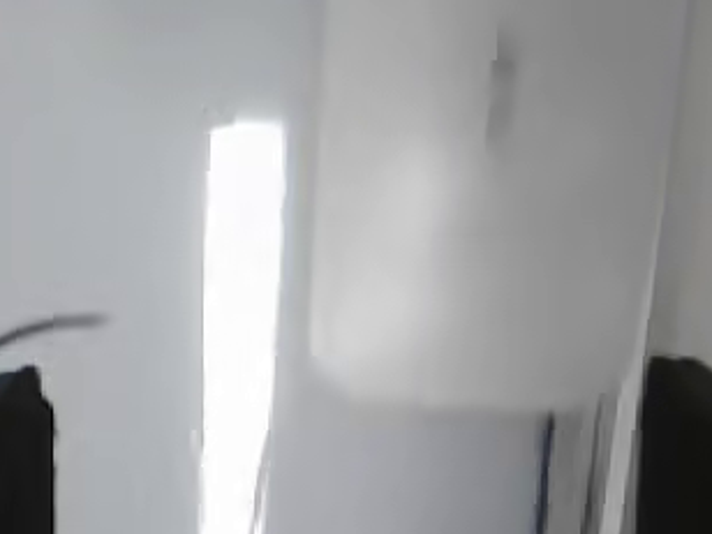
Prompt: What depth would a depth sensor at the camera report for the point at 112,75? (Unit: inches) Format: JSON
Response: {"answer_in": 8.7}

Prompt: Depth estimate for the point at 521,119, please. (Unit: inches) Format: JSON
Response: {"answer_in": 8.9}

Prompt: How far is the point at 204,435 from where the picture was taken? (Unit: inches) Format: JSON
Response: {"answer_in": 9.8}

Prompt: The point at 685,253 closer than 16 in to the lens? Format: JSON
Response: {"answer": true}

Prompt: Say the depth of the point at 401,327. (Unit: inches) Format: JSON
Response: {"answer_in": 9.4}

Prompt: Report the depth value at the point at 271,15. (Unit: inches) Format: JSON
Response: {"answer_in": 8.6}

